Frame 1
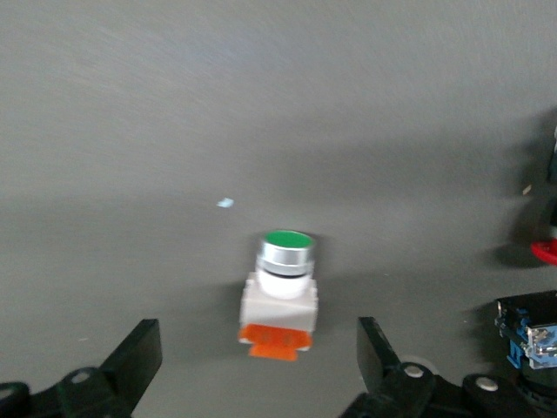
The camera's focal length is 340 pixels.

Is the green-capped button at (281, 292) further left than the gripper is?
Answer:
No.
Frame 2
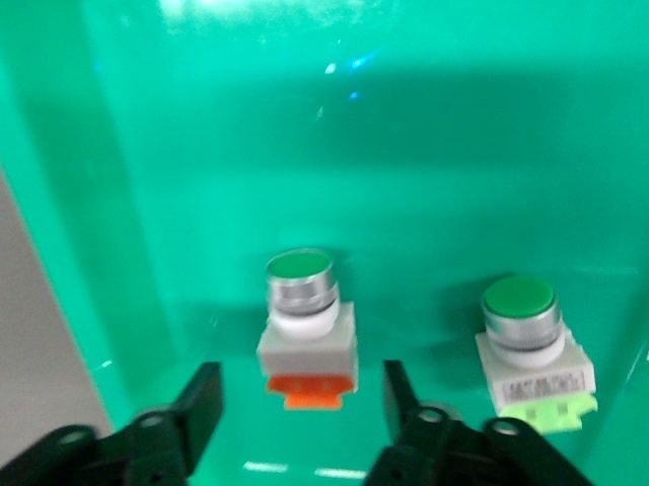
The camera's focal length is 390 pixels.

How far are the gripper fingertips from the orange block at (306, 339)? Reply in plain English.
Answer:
The fingertips are 0.027 m from the orange block at (306, 339).
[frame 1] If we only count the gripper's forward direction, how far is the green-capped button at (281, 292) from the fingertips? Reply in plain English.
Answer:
Approximately 0.009 m.
